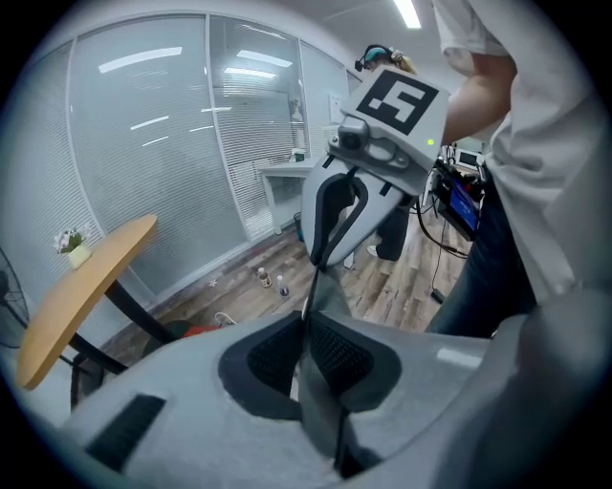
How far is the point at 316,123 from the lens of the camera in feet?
5.103

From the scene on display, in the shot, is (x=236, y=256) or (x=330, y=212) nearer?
(x=330, y=212)

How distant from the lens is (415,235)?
1.416 m

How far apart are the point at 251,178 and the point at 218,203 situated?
38.7 centimetres

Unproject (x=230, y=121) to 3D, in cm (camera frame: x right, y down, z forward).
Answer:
(-61.4, -98.8, 90.2)

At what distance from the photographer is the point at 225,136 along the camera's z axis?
0.925 m

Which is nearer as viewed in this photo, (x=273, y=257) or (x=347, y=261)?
(x=347, y=261)

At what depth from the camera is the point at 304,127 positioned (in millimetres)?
1465

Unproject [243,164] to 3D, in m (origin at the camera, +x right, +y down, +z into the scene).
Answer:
(-0.556, -0.688, 1.142)

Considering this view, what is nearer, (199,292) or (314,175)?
(314,175)

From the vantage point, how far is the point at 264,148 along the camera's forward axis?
122.8cm

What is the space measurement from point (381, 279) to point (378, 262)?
0.634ft

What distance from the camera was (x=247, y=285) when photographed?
3.524 feet

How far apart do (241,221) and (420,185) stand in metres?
1.431

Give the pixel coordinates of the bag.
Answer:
(328, 292)

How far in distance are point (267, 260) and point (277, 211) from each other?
0.593 meters

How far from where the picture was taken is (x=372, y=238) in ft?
4.647

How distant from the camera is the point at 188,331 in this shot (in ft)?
1.213
